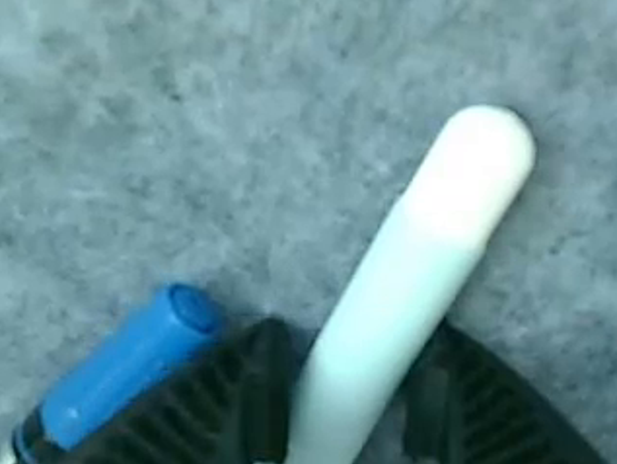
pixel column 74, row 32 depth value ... 4 inches
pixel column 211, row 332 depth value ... 4 inches
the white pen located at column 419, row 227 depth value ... 4 inches
